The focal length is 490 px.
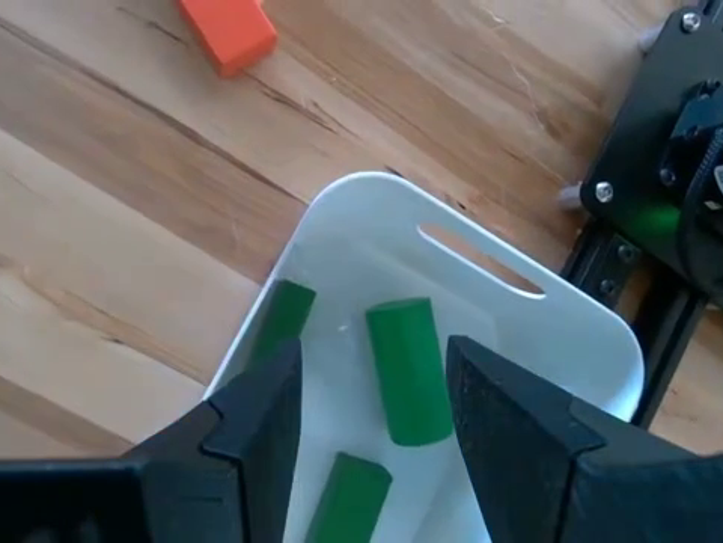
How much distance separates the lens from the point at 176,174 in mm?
216

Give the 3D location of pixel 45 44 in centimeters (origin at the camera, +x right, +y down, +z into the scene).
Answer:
(-13.6, -9.8, 20.1)

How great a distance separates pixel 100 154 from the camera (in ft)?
0.679

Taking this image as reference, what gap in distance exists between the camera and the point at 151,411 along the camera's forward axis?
21.2 centimetres

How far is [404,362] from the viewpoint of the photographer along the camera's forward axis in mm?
221

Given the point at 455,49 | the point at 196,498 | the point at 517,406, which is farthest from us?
the point at 455,49

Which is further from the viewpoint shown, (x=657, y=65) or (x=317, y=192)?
(x=657, y=65)

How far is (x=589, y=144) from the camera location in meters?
0.281

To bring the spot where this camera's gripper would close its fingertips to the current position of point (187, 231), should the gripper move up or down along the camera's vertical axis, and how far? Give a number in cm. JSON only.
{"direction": "up", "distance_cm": 3.7}

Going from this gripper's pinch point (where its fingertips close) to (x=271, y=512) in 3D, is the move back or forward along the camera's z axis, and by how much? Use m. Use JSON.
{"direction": "back", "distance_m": 0.034}

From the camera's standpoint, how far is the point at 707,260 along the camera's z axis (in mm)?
265

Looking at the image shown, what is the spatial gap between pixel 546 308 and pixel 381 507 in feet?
0.378

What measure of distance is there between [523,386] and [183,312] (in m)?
0.173

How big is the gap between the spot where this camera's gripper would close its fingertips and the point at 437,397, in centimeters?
12.6

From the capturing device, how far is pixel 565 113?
10.93 inches

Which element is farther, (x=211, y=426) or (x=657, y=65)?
(x=657, y=65)

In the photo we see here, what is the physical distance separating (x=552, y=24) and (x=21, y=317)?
304mm

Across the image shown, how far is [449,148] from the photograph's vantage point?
25.7 centimetres

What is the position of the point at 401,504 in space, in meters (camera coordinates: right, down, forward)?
(0.019, 0.115, 0.241)

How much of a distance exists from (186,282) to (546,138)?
0.670ft

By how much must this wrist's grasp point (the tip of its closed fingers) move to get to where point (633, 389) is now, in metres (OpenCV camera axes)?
(0.097, 0.025, 0.077)

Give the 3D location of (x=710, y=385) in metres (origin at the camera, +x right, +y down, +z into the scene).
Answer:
(0.207, 0.068, 0.301)

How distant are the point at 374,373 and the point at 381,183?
0.366 ft

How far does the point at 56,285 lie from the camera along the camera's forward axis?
0.201m

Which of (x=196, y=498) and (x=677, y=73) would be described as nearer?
(x=196, y=498)

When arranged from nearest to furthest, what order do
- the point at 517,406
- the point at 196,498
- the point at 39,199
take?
the point at 196,498 < the point at 517,406 < the point at 39,199

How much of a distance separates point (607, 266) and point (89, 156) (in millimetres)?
252
